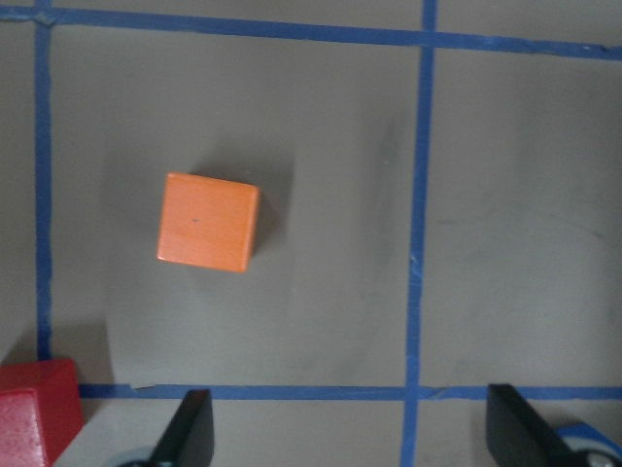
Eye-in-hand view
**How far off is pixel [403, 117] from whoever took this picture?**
Approximately 29.7cm

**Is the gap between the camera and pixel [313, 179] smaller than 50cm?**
Yes

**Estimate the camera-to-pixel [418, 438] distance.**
Approximately 31.7cm

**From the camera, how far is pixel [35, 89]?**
Approximately 27.8cm

